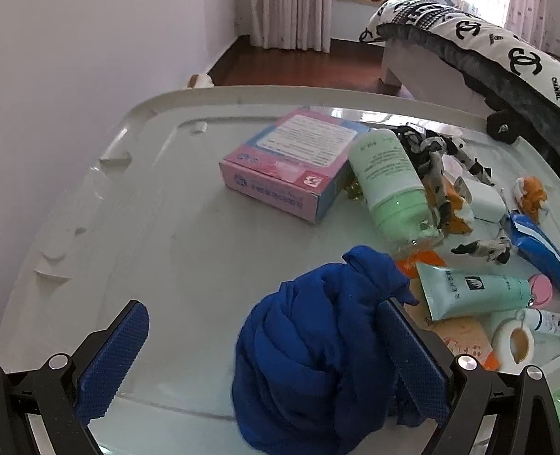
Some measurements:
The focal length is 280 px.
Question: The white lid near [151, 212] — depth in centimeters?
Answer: 23.6

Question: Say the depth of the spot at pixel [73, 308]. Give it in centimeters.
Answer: 17.1

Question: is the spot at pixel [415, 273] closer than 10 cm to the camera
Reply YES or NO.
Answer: NO.

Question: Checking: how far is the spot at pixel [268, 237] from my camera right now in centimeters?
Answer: 22.3

